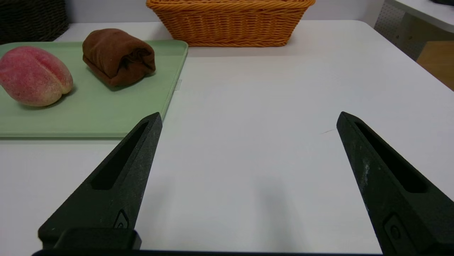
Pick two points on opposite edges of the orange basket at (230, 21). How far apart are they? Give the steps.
Actual span ~ 24.0 cm
Edge pixels: (162, 23), (298, 23)
Span in the image = 298 - 162 = 136 px
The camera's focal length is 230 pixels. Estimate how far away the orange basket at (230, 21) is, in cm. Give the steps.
Distance from the camera = focal length * actual span / span in the image = 230 * 24.0 / 136 = 40.6 cm
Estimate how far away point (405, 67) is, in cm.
37.5
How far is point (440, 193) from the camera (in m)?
0.071
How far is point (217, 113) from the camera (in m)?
0.294
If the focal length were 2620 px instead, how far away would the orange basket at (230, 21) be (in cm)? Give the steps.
Distance from the camera = focal length * actual span / span in the image = 2620 * 24.0 / 136 = 462.4 cm
